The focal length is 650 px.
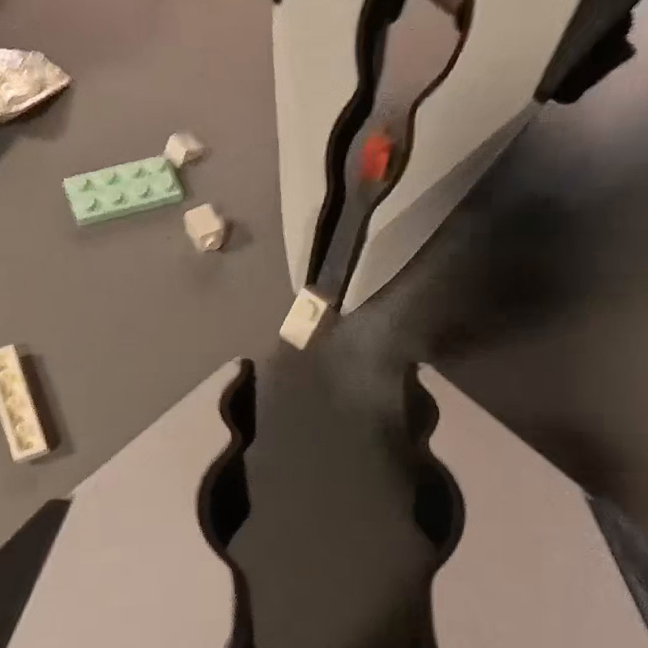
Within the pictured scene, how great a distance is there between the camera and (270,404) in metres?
0.181

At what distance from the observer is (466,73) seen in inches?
6.03

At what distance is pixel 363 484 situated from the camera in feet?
0.559

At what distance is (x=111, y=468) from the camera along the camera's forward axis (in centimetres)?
9.9

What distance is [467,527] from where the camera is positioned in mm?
86
